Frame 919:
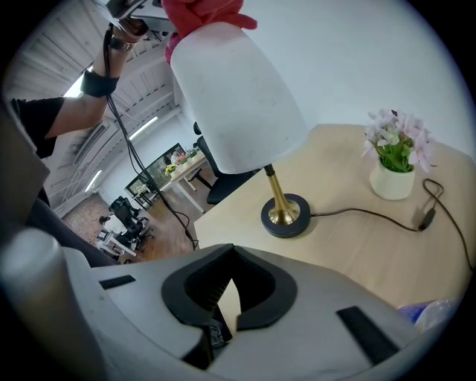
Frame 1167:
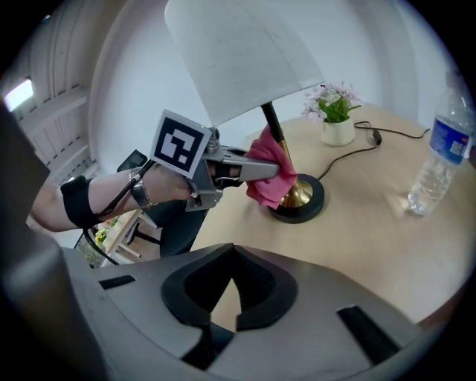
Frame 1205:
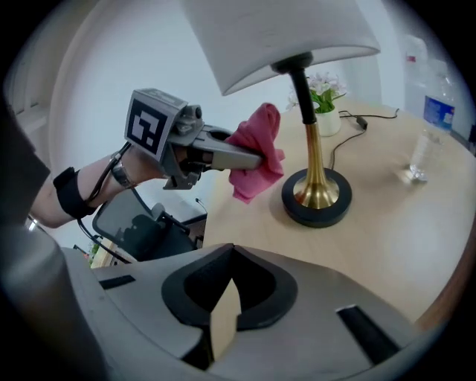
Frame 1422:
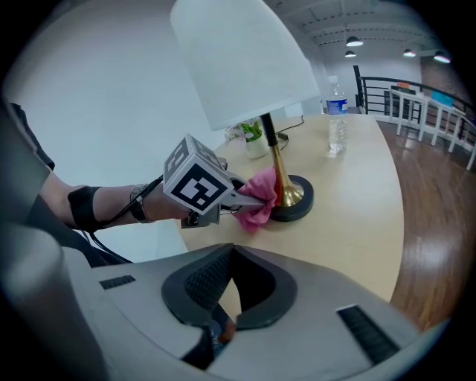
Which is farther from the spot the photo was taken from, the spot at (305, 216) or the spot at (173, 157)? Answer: The spot at (305, 216).
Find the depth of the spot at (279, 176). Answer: 20.6cm.
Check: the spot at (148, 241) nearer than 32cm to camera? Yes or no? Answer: No.
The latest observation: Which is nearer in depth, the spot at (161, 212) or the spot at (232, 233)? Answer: The spot at (161, 212).
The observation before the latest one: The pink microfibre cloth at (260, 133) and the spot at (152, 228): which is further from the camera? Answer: The spot at (152, 228).
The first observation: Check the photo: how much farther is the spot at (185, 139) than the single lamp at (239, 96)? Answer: 336.6cm.
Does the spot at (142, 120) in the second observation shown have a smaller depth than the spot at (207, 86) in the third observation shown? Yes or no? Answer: No.
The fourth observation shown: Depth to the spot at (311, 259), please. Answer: 14.5cm.
